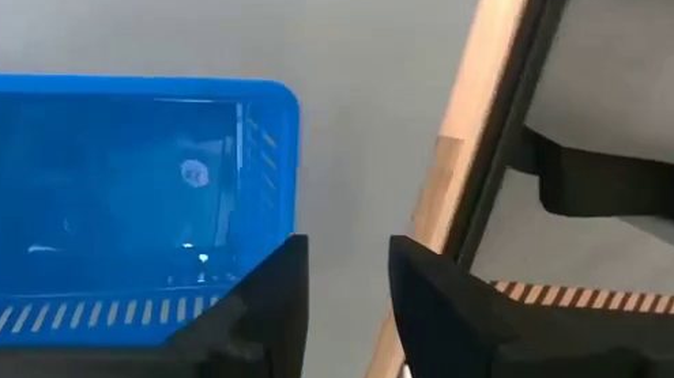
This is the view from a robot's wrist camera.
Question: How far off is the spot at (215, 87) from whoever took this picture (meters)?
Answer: 0.122 m

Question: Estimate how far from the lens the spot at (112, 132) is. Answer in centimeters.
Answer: 16.5 cm

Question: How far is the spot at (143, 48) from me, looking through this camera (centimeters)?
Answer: 15.7 cm

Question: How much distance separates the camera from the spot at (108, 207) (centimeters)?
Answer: 17.6 cm

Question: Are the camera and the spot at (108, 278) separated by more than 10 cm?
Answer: yes

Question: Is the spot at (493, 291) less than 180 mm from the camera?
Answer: yes

